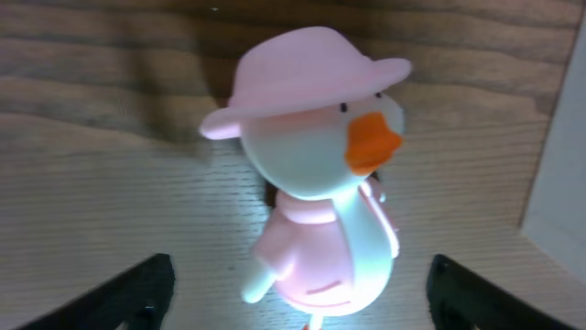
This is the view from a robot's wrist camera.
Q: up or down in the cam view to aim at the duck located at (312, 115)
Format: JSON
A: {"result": "up"}
